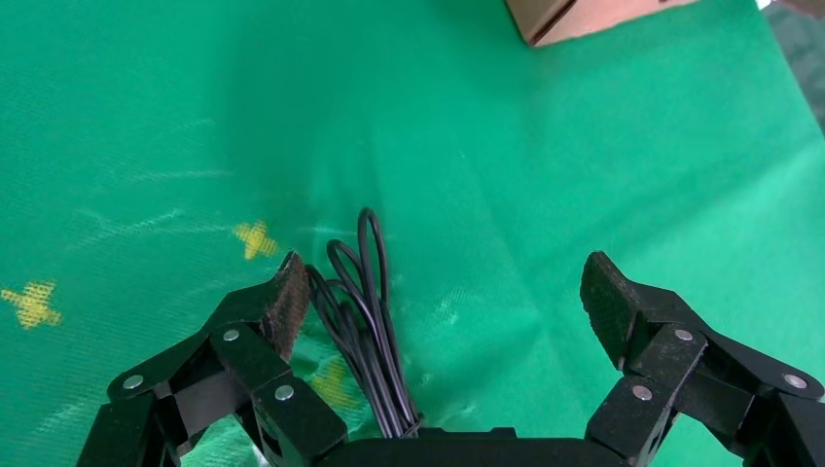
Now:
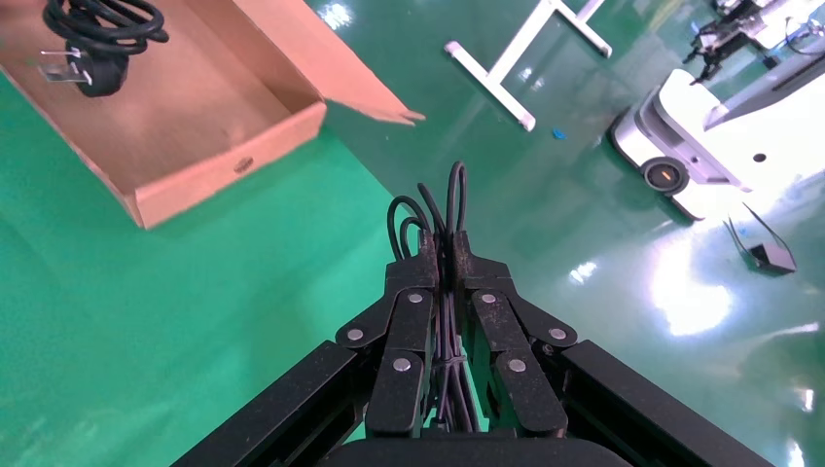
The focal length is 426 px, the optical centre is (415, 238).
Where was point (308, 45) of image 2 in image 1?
out of view
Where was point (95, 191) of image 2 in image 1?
out of view
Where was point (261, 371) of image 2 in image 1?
hidden
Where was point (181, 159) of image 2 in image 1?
out of view
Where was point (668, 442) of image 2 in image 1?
on the gripper
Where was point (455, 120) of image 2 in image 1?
out of view
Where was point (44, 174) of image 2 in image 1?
out of view
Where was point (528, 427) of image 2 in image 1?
on the gripper
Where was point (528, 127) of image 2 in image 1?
out of view
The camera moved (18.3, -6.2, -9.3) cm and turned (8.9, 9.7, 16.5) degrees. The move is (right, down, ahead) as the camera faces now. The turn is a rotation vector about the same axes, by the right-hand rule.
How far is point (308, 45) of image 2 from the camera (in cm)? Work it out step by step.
Match in image 1: out of view, so can't triangulate
Depth: about 47.2 cm
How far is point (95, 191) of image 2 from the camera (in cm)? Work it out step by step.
Match in image 1: out of view, so can't triangulate
Depth: about 31.9 cm
